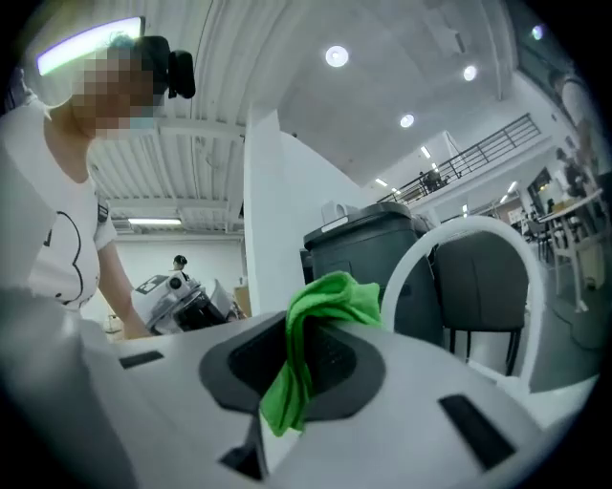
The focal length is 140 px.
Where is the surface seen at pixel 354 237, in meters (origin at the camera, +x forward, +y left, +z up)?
(0.570, -0.224, 0.026)

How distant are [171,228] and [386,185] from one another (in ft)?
24.262

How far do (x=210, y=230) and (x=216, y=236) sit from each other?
26.7 centimetres

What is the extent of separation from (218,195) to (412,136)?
610.1 centimetres

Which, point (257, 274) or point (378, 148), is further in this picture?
point (378, 148)

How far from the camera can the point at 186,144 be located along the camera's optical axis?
4.377 feet

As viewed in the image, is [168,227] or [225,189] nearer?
[225,189]

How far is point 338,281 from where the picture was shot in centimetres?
9.5

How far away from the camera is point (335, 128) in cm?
356.7

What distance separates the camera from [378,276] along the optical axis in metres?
0.486

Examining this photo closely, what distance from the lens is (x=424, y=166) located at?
12.457 ft

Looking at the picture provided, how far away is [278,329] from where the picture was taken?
0.090 m

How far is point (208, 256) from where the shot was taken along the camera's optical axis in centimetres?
333.7

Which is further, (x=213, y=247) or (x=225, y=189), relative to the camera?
(x=213, y=247)

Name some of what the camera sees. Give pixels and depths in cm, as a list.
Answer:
- cloth (301, 320): 9.2 cm

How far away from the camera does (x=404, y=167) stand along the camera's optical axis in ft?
14.336

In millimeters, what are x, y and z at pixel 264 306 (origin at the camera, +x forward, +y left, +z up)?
(571, 148, -264)

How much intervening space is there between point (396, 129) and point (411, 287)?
551.9cm
